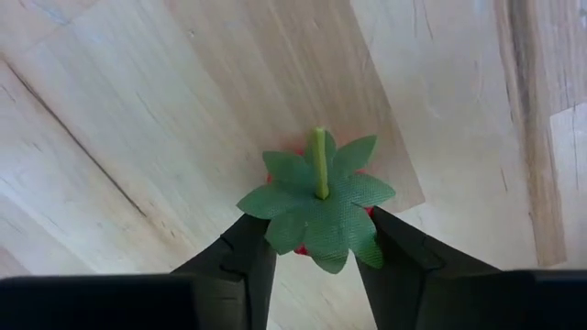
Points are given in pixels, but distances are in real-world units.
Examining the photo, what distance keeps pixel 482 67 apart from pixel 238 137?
2.99 inches

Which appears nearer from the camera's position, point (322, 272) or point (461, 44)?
point (461, 44)

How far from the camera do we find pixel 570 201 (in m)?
0.106

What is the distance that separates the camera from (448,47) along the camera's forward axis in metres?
0.084

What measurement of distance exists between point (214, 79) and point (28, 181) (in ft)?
0.265

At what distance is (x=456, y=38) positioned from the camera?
0.271 feet

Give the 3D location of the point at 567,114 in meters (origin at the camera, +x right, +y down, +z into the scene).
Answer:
(0.086, -0.015, 0.092)

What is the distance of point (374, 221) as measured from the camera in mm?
85

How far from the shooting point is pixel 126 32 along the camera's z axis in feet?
0.274

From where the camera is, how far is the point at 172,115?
94 millimetres

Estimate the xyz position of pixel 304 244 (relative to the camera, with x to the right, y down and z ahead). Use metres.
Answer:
(0.004, 0.022, 0.082)

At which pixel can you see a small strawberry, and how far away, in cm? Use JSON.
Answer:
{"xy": [316, 197], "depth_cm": 8.5}

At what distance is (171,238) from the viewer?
11.8 cm

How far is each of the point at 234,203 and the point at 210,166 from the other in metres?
0.017

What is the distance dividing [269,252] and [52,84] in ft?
0.273

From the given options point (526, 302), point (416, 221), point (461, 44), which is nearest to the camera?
point (526, 302)

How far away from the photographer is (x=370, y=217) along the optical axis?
0.085 metres

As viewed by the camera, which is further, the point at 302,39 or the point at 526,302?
the point at 302,39
